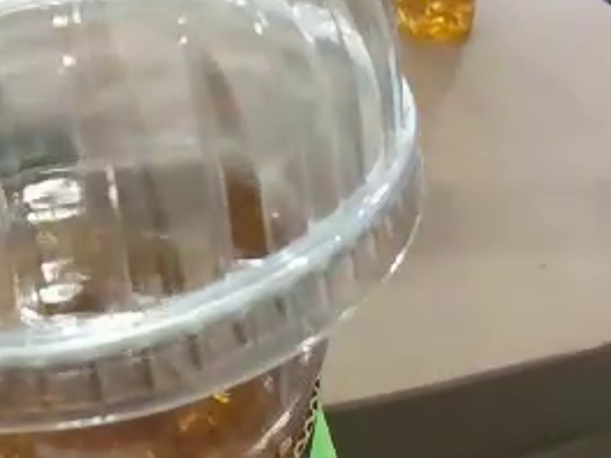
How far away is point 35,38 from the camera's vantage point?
2.95 inches

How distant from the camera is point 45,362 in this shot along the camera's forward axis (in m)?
0.072

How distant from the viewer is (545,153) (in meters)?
0.416

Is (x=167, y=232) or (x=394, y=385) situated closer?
(x=167, y=232)

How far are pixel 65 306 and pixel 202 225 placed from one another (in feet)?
0.049

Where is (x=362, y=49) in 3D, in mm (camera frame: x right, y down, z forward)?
(6, -19, 90)

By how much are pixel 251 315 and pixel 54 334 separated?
0.060ft

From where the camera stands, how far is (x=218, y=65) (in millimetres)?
80

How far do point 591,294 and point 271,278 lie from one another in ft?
0.912

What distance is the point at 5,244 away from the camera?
2.91 inches

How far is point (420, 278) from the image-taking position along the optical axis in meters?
0.338

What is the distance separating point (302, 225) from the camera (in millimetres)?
83

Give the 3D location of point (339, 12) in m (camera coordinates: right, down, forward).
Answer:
(0.004, -0.023, 0.089)

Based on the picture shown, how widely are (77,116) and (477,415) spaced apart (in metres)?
0.206

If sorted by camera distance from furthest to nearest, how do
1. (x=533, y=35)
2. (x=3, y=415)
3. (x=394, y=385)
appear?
(x=533, y=35)
(x=394, y=385)
(x=3, y=415)

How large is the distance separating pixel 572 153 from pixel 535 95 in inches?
2.52

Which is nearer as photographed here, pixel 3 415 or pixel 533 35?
pixel 3 415

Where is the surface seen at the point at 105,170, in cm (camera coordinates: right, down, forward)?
(-1.8, -0.5, 7.6)

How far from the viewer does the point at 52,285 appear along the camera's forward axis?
7.5 centimetres

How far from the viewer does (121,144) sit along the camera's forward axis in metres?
0.077

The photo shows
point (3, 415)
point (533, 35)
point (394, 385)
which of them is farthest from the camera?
point (533, 35)

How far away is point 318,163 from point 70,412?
0.112 feet
